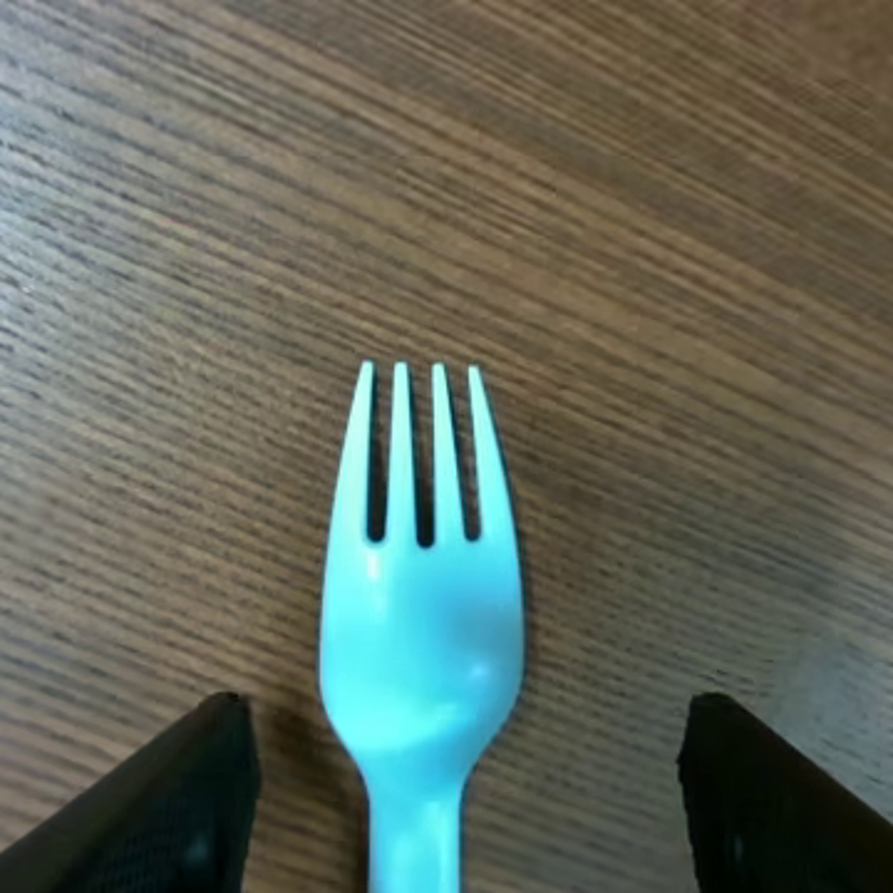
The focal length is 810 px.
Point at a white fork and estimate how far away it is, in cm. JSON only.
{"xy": [422, 618], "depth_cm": 10.7}
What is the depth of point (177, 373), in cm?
10.4
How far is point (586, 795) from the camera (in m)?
0.118
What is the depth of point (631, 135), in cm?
11.7
